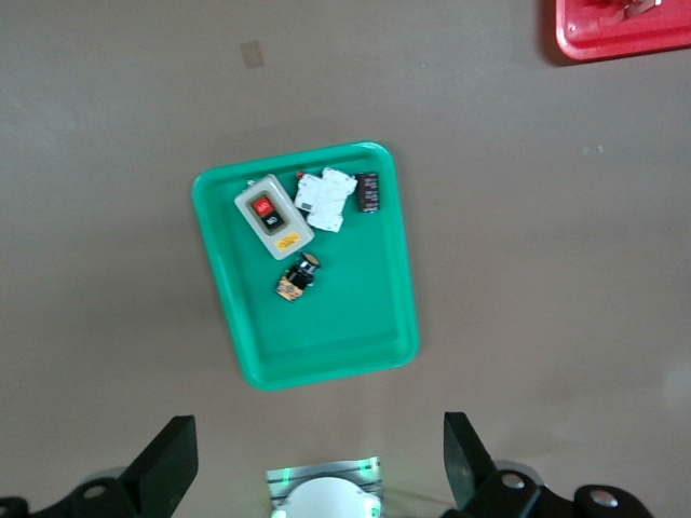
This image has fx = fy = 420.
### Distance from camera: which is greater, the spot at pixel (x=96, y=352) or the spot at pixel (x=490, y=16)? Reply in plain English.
The spot at pixel (x=96, y=352) is farther.

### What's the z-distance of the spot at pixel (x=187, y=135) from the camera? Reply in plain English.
53.6 cm from the camera.

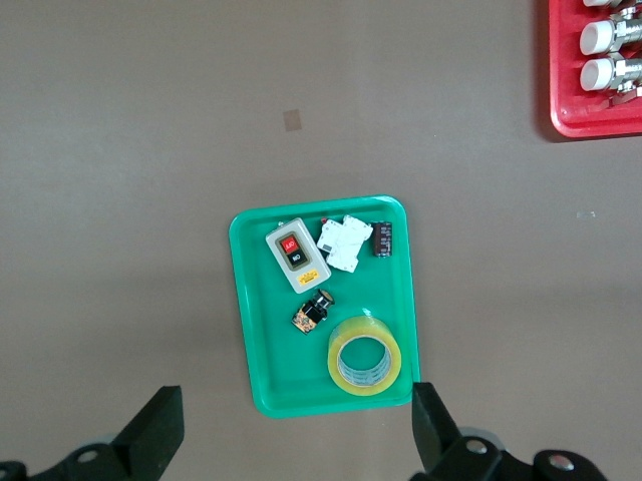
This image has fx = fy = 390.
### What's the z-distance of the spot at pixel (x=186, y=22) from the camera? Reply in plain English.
55.8 cm from the camera.

